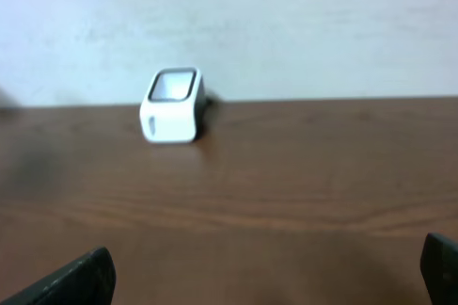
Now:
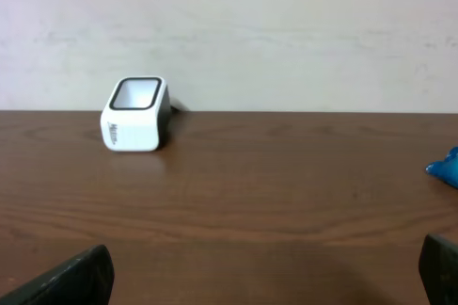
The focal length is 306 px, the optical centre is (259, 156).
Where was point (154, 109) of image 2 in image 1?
[190, 100]
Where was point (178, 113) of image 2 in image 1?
[213, 103]
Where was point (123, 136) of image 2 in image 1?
[161, 128]
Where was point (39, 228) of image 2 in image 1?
[88, 216]
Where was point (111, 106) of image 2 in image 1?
[149, 99]
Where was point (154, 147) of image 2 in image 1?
[191, 138]
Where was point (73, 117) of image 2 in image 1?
[114, 111]
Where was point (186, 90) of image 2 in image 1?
[221, 80]
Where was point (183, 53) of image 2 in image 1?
[217, 43]
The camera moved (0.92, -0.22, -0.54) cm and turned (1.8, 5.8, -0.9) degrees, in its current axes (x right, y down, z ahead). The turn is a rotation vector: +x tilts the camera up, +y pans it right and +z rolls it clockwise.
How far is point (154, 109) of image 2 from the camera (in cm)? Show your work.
Same point in image 1: (190, 100)
Lens distortion: small
Without the rotation = (190, 100) rotated by (-1.8, -5.8, 0.9) degrees = (158, 107)
Shift in x = 158 - 154 = 4 px, too small to triangulate
Depth ~ 46.2 cm
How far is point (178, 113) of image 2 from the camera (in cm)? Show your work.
Same point in image 1: (213, 103)
Lens distortion: small
Without the rotation = (213, 103) rotated by (-1.8, -5.8, 0.9) degrees = (182, 111)
Shift in x = 182 - 178 = 4 px, too small to triangulate
Depth ~ 61.5 cm
